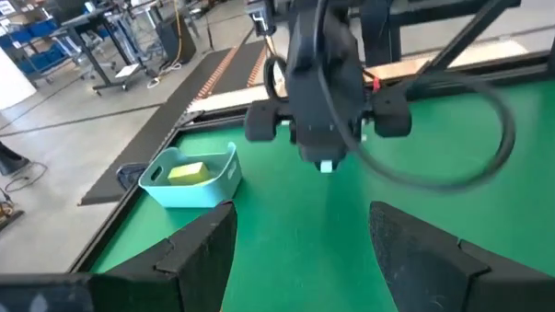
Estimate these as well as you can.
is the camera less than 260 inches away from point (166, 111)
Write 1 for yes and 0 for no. 1
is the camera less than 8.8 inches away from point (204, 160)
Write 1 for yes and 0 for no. 0
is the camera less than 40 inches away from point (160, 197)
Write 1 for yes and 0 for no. 1
